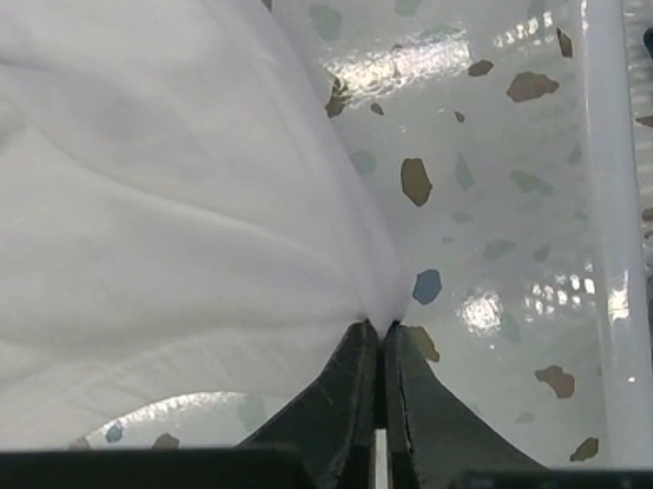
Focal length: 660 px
1. The cloth at (72, 184) is how far from the camera?
11.0 inches
2. Which is nearer to us in this shot, the spot at (451, 418) or the spot at (546, 434)?
the spot at (451, 418)
3. Which is the more distant of the spot at (244, 342) and the spot at (587, 35)?
the spot at (244, 342)
4. Could you estimate how far the spot at (92, 279) is from the camera?
11.1 inches
